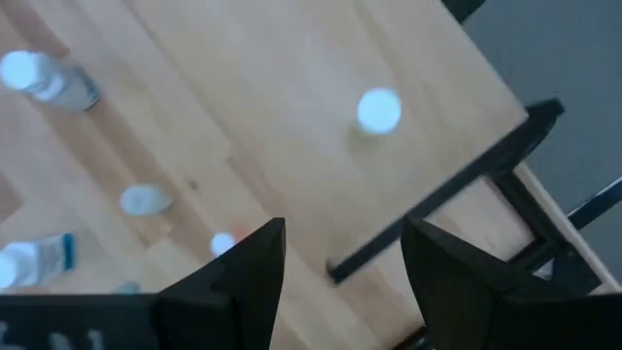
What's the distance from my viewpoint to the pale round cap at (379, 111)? Approx. 7.3 inches
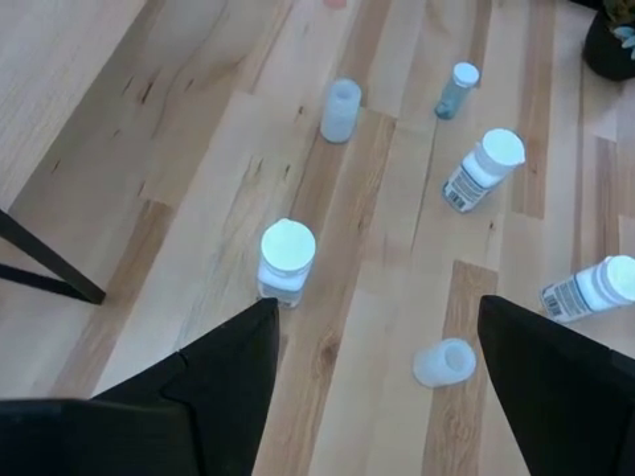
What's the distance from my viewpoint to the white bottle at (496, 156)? Approx. 14.5 inches
